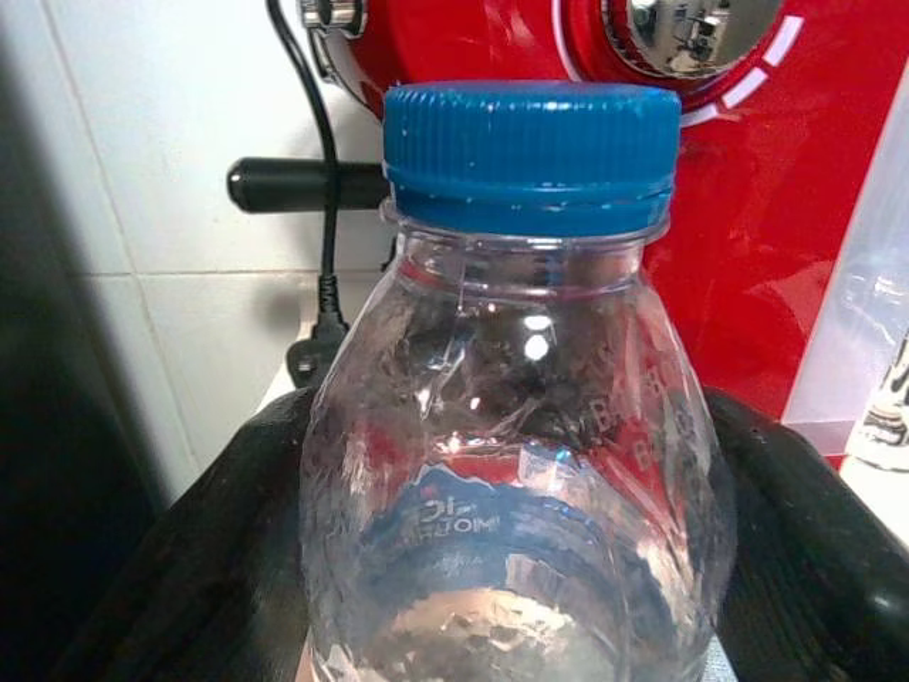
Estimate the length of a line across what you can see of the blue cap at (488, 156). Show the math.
True size ≈ 3.2 cm
Endpoints: (385, 152), (675, 164)
Size in the image = √((675 - 385)² + (164 - 152)²) = 290 px
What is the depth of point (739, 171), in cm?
18.9
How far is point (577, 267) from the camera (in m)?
0.066
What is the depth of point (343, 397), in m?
0.078
